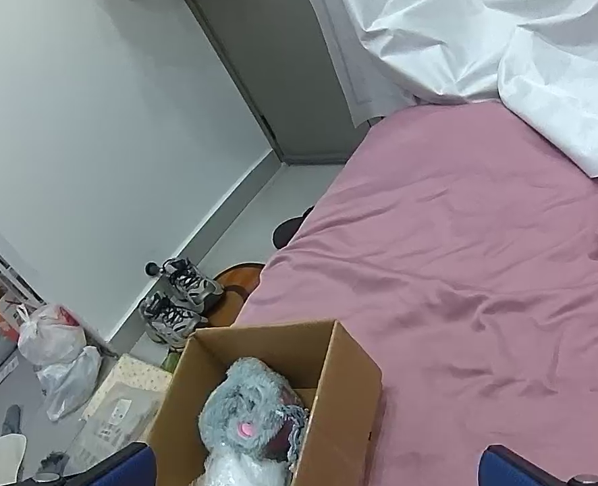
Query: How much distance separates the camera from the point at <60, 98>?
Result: 1.22 m
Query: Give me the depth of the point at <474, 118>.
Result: 0.62 m
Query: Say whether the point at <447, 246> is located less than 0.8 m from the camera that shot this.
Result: yes
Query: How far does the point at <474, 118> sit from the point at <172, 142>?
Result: 1.08 m
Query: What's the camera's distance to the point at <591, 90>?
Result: 0.58 m
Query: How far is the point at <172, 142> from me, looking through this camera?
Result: 1.50 m
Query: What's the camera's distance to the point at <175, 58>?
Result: 1.47 m
